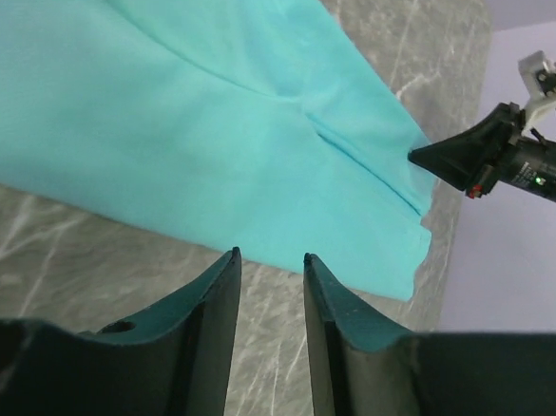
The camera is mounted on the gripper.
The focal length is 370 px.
Question: How far is the spot at (11, 121) from me, looking through this camera in cm?
Answer: 16.4 centimetres

Question: So which is further, the spot at (544, 61) or the spot at (132, 209)?
Answer: the spot at (544, 61)

Question: Between the spot at (458, 397) and the spot at (443, 163), what's closest to the camera?
Answer: the spot at (458, 397)

Question: distance from camera to the spot at (220, 167) in cm?
Answer: 25.8 centimetres

Question: Checking: how far is the spot at (341, 146) from my camera right now in cm?
Answer: 36.6 centimetres

Question: Estimate the distance that separates the spot at (132, 209) and the spot at (443, 163). I need it in cm.
Answer: 37.5 centimetres

